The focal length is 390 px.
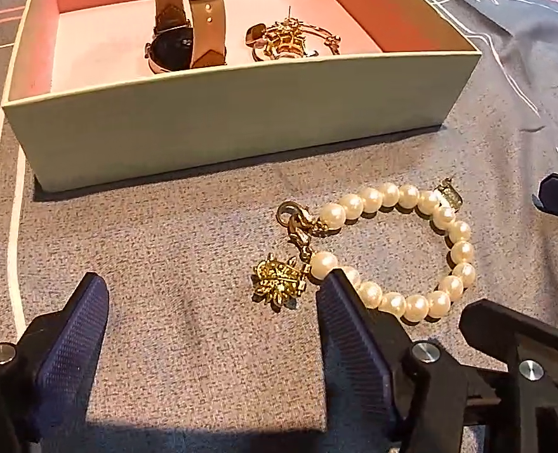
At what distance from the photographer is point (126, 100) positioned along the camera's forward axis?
10.9 cm

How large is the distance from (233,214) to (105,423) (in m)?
0.085

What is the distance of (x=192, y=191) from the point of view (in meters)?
0.143

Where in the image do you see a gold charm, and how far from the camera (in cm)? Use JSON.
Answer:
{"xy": [278, 281], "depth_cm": 12.9}

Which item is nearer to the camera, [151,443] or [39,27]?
[151,443]

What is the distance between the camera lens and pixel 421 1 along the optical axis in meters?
0.173

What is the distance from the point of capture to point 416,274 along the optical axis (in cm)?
14.1

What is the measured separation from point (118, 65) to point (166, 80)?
92 mm

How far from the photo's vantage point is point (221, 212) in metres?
0.141

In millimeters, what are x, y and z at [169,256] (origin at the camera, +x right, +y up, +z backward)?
(-37, -10, -128)

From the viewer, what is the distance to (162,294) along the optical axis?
12.1 centimetres

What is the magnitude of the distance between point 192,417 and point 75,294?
0.161 feet

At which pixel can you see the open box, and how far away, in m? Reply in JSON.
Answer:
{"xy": [237, 122], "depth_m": 0.136}

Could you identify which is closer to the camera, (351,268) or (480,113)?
(351,268)

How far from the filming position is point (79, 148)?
11.9cm

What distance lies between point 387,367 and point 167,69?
0.160m

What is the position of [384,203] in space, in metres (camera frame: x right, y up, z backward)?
(0.042, 0.008, -0.152)

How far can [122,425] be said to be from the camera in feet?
0.318

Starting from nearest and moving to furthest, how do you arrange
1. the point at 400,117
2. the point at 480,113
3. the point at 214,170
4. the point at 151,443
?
the point at 151,443
the point at 214,170
the point at 400,117
the point at 480,113

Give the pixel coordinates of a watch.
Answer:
(186, 14)
